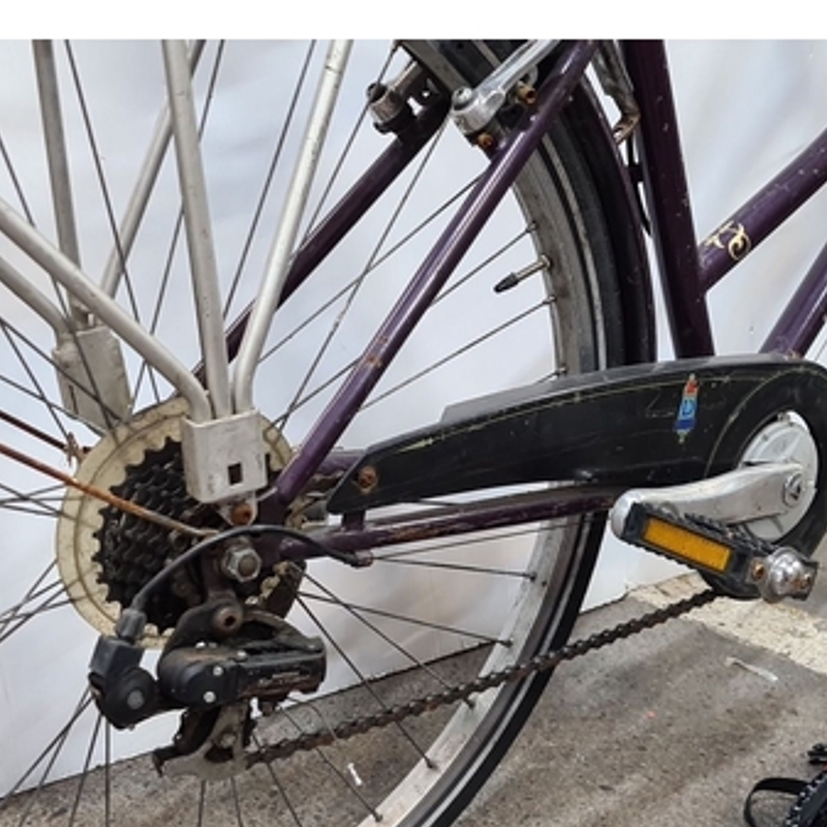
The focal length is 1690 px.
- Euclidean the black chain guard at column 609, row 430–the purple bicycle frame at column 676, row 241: 0.18 m.
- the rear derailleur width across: 0.17 m.
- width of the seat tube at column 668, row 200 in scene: 0.03 m.
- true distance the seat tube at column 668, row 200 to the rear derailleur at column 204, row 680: 0.54 m.
